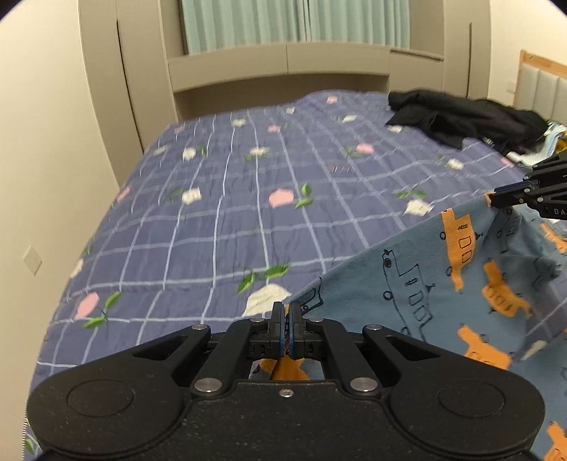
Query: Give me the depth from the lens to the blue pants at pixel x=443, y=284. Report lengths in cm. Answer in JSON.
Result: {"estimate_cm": 24.8}
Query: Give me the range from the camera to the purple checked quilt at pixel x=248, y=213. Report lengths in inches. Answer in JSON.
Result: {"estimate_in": 16.1}
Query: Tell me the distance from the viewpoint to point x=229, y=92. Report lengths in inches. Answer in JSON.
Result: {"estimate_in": 57.8}
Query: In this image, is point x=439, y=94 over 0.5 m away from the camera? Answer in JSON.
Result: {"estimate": true}
